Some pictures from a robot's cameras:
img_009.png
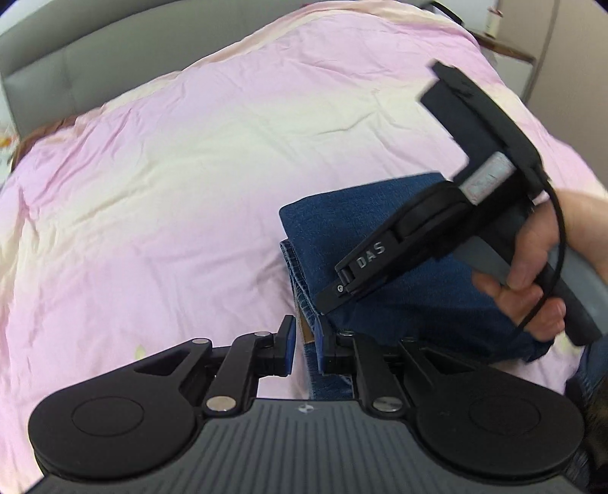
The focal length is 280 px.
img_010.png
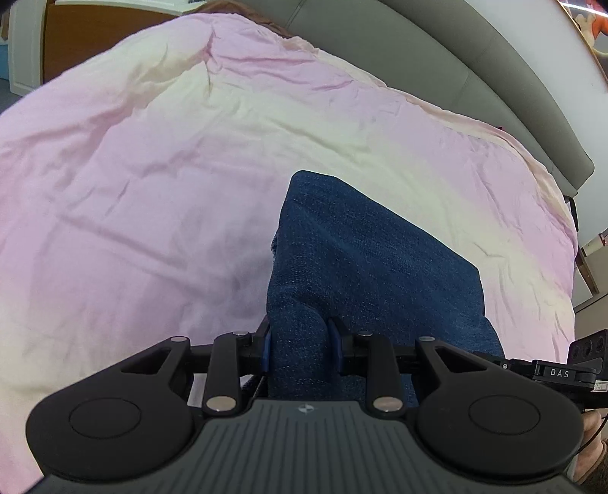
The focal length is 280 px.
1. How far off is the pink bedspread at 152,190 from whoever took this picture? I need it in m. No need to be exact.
0.25
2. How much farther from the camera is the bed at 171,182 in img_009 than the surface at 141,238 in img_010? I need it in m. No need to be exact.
0.19
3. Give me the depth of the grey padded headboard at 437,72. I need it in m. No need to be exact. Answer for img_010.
0.79
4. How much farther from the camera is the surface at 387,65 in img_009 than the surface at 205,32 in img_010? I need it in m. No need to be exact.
0.21
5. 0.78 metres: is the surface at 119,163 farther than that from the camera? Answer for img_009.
Nope.
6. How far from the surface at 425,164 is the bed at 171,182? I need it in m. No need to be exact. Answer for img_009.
0.43
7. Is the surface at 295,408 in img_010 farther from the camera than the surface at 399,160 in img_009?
Nope.
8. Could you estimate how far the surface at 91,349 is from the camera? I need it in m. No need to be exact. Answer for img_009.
0.26
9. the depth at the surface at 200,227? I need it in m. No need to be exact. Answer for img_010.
0.26
